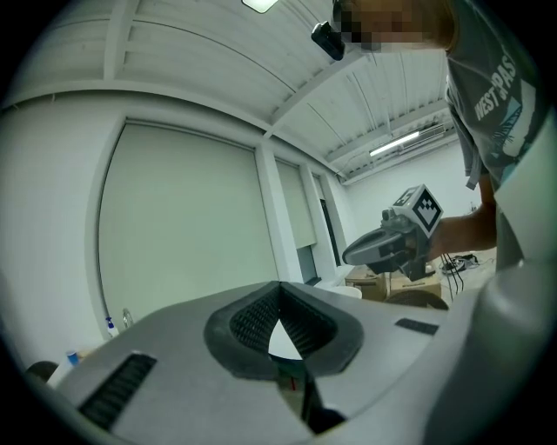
(1) how far away is pixel <262, 160> from the camera in this shot
Solution: Depth: 5.0 ft.
(2) Guess how far pixel <174, 265> is from the lens.
Solution: Somewhere near 2.5 ft.
(3) What is the depth value of pixel <306, 156>?
Solution: 7.5 ft from the camera.
(4) Does pixel <324, 149> appear closer to the camera than pixel <351, 281> in this picture? Return a boolean.
Solution: false
